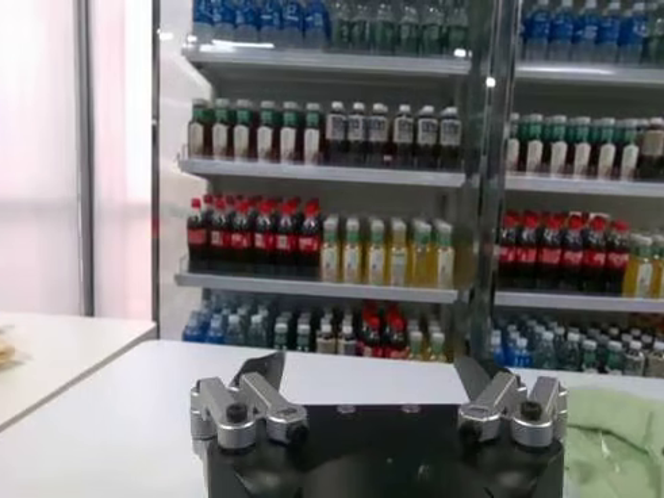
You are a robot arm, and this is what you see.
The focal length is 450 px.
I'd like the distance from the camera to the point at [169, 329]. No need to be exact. 5 feet
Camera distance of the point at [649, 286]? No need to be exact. 4 feet
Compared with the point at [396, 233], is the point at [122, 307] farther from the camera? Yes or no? Yes
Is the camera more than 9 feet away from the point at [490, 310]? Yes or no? No
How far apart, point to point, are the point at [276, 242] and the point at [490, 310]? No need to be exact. 2 feet
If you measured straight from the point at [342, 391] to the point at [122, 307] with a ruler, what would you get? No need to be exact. 7 feet
